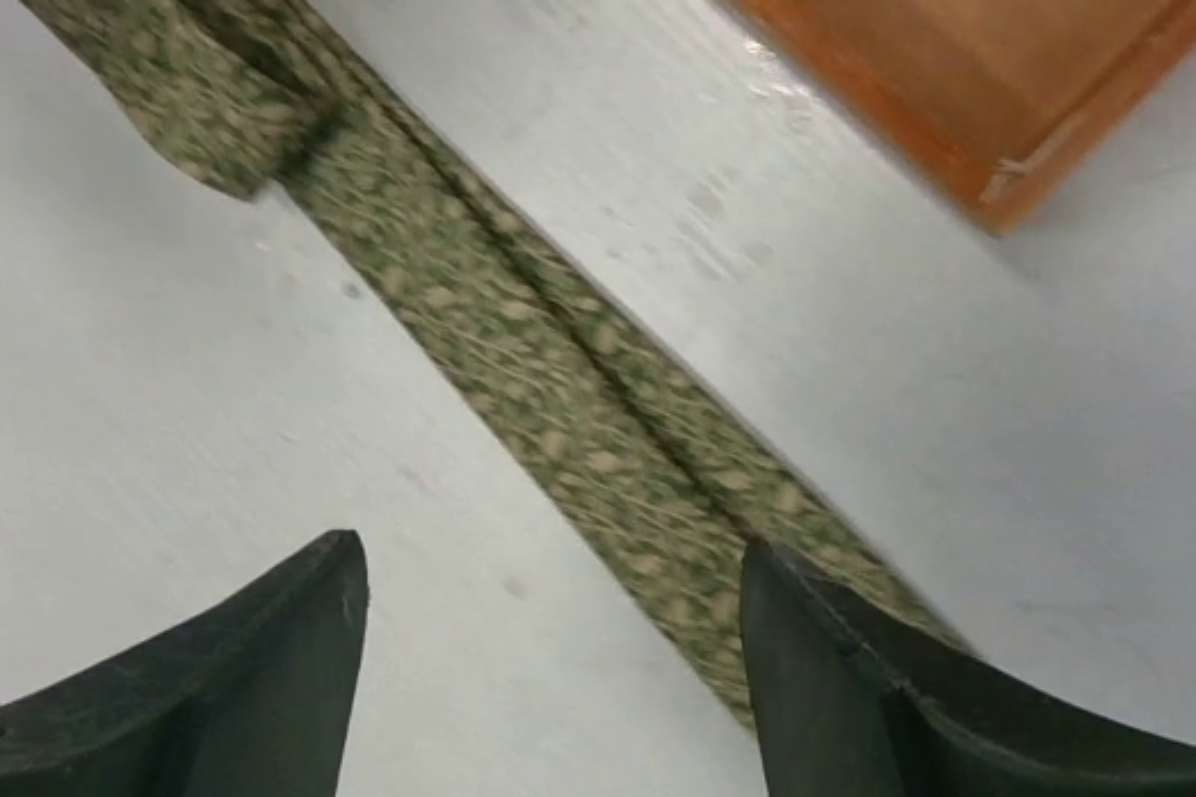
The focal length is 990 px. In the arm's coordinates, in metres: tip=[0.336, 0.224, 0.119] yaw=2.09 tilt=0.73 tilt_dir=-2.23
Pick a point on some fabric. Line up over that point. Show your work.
Fabric: pixel (231, 71)
Where the gripper would land: (693, 423)
Offset right in the picture ≈ -0.113 m
Offset up in the picture ≈ 0.086 m
Picture right, in the arm's axes = (cos(yaw), sin(yaw)) = (cos(2.09), sin(2.09)) = (-0.496, 0.868)
Picture up, in the arm's axes = (-sin(yaw), cos(yaw)) = (-0.868, -0.496)
Move = offset right × picture right + offset up × picture up = -0.113 × (-0.496, 0.868) + 0.086 × (-0.868, -0.496) = (-0.019, -0.141) m
Goal = tip + move = (0.336, 0.224) + (-0.019, -0.141) = (0.317, 0.083) m
Length of the move = √((-0.019)² + (-0.141)²) = 0.142 m
Lined up to begin with (within 0.02 m)? 0.142 ≥ 0.02, so no
